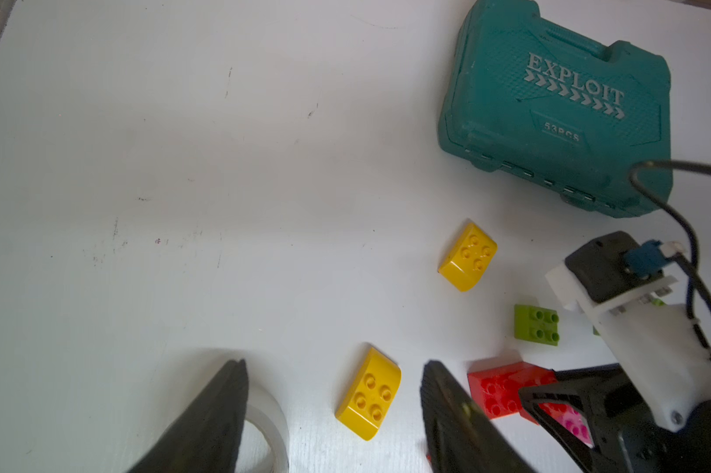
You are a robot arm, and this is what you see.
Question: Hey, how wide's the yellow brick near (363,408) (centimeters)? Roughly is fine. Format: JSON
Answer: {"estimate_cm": 4}

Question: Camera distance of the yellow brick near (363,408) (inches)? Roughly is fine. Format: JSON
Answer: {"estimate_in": 9}

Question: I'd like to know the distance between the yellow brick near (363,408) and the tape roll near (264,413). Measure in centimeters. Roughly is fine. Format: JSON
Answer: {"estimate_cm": 8}

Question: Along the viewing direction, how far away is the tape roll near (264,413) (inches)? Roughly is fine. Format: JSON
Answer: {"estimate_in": 8}

